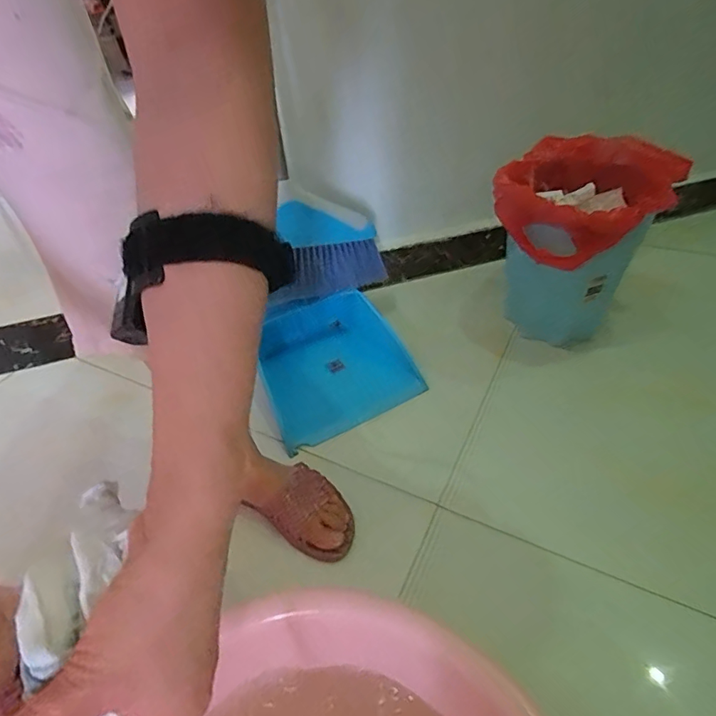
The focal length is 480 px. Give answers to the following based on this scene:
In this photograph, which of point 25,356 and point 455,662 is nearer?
point 455,662

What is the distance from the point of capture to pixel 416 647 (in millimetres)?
394

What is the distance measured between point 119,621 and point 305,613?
253 millimetres

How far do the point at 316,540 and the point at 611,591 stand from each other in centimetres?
34.9

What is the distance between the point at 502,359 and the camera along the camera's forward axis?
0.835 meters

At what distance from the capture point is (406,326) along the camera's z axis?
90.8 cm

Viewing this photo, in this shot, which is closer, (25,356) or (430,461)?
(430,461)

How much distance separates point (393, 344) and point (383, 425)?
0.134 m

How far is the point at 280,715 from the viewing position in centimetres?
43.0

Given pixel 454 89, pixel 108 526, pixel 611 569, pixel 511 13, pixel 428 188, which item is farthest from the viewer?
pixel 428 188

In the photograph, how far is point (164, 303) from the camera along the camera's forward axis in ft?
0.709

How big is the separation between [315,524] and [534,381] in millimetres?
442

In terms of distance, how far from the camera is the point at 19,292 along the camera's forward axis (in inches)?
66.96

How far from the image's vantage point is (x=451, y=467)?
68.9 centimetres

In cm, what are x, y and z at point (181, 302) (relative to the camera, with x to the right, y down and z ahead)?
(-7.8, -2.4, 21.2)

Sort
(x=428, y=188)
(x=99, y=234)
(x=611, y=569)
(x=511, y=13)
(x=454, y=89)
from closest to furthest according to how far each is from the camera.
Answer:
(x=99, y=234) < (x=611, y=569) < (x=511, y=13) < (x=454, y=89) < (x=428, y=188)

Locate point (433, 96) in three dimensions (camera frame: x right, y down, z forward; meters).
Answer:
(0.126, -0.438, 0.807)

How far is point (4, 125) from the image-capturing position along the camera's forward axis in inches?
12.97

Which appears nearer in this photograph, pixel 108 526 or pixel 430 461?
pixel 108 526

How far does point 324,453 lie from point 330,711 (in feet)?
1.077

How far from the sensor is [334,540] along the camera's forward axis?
23.44 inches

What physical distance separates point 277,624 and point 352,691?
10.4 centimetres

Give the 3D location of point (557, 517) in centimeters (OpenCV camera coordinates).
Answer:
(25.5, 20.3, 61.3)
